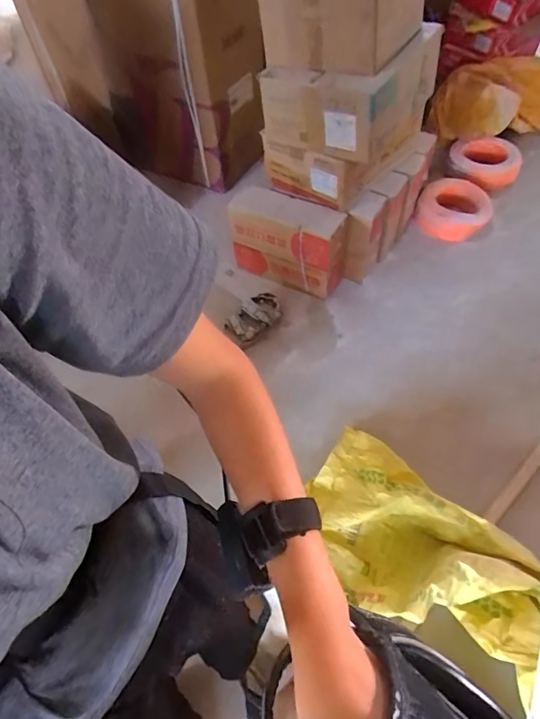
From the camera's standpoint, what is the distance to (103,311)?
0.233m

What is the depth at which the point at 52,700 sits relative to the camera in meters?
0.308

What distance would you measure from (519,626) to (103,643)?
0.980 m

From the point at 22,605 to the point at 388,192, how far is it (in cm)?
174.8

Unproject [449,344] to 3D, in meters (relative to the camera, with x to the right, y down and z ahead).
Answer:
(0.677, -0.055, 1.684)

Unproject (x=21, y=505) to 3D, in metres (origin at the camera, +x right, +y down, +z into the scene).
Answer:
(-0.121, 0.071, 0.217)

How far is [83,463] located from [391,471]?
116.0 cm

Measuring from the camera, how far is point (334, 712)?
0.878 ft

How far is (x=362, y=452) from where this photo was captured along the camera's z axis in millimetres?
1351

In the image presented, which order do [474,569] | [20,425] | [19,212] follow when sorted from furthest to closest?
[474,569] > [20,425] > [19,212]

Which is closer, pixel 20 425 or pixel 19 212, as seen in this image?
pixel 19 212

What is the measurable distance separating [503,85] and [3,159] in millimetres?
2169

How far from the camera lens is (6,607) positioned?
0.236 m

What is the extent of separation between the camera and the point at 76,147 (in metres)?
0.206

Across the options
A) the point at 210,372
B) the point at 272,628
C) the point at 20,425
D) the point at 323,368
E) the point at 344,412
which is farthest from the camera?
the point at 323,368

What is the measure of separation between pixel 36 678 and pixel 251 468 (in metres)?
0.202

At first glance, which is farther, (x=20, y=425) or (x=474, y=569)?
(x=474, y=569)

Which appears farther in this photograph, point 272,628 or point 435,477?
point 435,477

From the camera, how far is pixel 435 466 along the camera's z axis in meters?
1.389

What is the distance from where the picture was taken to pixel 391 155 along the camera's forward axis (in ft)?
4.754

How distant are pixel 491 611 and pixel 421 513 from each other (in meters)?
0.251

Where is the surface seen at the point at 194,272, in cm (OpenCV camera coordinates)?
(-4.5, -5.2, 26.8)

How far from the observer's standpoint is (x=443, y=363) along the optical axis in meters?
1.639
